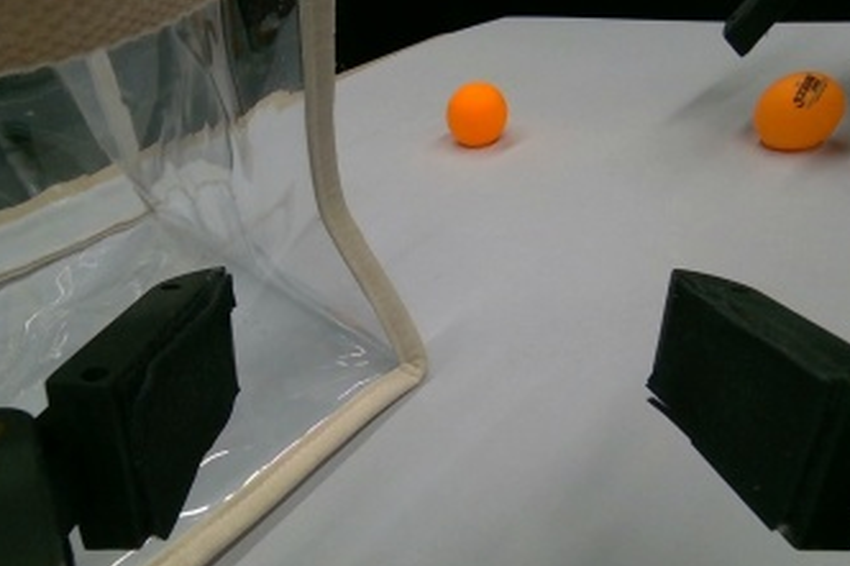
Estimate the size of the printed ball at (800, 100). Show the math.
Actual size: about 4.0 cm
Edge pixels: (800, 72), (800, 149)
Apparent size = 149 - 72 = 77 px
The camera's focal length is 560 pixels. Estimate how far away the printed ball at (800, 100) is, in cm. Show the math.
Distance from the camera = focal length * actual size / apparent size = 560 * 4.0 / 77 = 29.1 cm
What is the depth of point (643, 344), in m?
0.20
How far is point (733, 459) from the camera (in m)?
0.08
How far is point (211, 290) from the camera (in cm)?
9.2
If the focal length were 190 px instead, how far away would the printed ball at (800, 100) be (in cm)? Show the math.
Distance from the camera = focal length * actual size / apparent size = 190 * 4.0 / 77 = 9.9 cm
